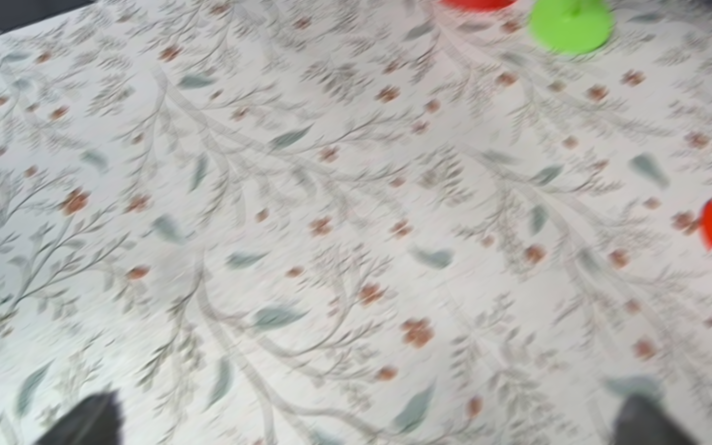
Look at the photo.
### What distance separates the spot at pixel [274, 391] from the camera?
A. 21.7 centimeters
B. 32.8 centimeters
B

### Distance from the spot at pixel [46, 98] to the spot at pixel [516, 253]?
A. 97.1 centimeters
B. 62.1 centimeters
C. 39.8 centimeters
C

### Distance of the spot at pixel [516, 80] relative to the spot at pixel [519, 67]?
1.8 centimeters.

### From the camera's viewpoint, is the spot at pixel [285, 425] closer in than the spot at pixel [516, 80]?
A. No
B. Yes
B

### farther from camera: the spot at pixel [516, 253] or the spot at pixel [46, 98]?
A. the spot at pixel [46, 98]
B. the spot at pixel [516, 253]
A

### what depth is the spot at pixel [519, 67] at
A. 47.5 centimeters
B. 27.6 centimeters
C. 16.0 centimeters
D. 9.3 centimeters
A

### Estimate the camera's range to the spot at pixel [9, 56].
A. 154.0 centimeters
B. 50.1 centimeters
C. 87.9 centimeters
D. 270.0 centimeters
B

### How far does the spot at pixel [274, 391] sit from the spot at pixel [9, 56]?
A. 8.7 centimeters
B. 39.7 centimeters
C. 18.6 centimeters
B

